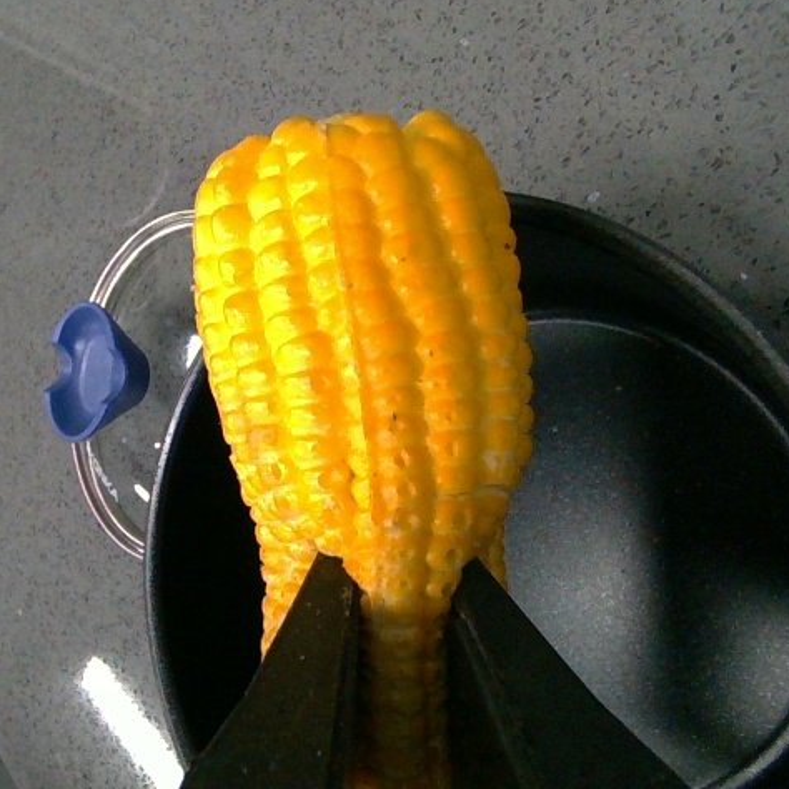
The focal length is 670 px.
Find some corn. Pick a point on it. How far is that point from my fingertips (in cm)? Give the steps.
Where the fingertips would meet: pixel (371, 546), depth ~ 10.0 cm
Corn: pixel (360, 318), depth ~ 8.5 cm
Ahead = object depth - fingertip depth = 8.5 - 10.0 = -1.5 cm
Right of the fingertips ~ -0.3 cm
Down from the fingertips ~ -3.3 cm
Straight-line distance = sqrt(ahead**2 + right**2 + down**2) = sqrt((-1.5)**2 + (-0.3)**2 + (-3.3)**2) = 3.6 cm
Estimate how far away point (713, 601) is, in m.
0.17
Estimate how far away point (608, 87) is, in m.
0.20
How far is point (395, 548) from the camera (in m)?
0.08
